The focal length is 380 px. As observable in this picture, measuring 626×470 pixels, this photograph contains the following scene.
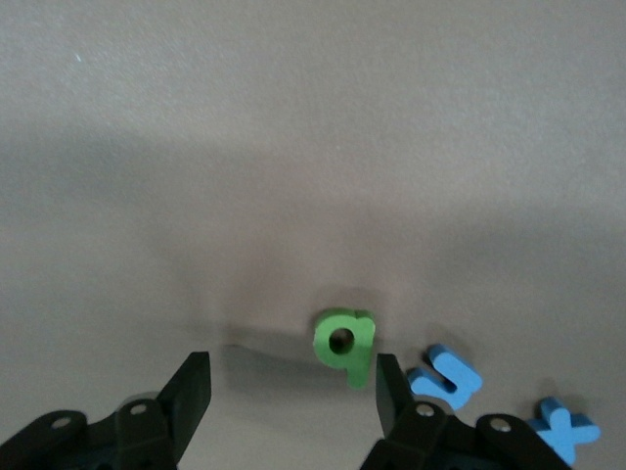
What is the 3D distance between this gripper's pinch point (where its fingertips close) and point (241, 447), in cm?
4.0

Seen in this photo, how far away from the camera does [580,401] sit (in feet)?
0.547

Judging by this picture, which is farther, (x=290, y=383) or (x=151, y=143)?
(x=290, y=383)

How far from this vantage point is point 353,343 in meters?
0.152

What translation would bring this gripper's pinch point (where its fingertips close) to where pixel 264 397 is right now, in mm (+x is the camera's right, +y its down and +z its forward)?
(-12, 7, 1)

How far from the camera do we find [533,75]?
13.8 centimetres

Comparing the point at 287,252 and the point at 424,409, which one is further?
the point at 287,252

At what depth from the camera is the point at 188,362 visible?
0.470 feet

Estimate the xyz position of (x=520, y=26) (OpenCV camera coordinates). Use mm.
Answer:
(73, -76, 134)

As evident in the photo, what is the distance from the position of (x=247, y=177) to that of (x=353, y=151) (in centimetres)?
4.1

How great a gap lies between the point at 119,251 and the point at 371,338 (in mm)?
106

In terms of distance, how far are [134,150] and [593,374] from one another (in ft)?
0.696

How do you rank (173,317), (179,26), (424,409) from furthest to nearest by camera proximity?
(173,317), (179,26), (424,409)

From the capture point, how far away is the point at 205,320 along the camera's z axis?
0.516ft

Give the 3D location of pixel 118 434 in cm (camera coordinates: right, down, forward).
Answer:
(-5.2, 5.1, 9.9)

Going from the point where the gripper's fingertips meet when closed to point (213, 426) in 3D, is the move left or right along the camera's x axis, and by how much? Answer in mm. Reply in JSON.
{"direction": "left", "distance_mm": 35}

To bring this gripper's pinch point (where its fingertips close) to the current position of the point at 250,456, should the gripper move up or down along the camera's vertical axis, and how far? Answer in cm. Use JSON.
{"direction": "down", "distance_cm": 3.7}

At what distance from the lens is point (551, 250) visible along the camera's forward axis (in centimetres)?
15.2

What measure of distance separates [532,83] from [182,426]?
0.567 feet

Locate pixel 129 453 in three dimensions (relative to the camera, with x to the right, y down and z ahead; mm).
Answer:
(-42, 49, 86)

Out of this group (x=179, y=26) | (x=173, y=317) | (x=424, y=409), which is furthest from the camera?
(x=173, y=317)

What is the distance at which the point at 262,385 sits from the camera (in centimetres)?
16.4

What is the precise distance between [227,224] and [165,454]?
8.4 cm

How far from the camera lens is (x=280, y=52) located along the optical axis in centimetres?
13.6

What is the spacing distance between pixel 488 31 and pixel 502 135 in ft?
0.121

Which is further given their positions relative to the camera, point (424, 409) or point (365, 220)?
point (365, 220)

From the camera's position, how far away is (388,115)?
0.462 feet
